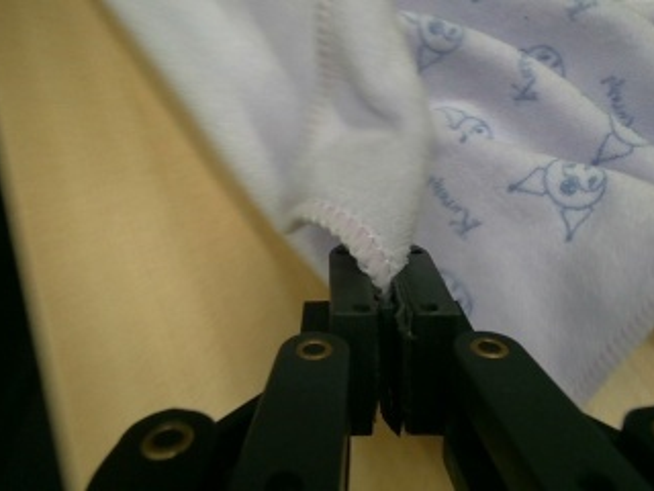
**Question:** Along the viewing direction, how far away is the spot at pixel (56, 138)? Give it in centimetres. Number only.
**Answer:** 18.3

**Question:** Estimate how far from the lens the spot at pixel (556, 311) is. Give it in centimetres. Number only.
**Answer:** 12.9

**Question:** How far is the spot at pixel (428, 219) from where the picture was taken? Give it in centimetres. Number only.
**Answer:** 16.0

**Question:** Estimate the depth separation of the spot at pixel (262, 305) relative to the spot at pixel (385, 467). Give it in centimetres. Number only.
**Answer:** 2.5

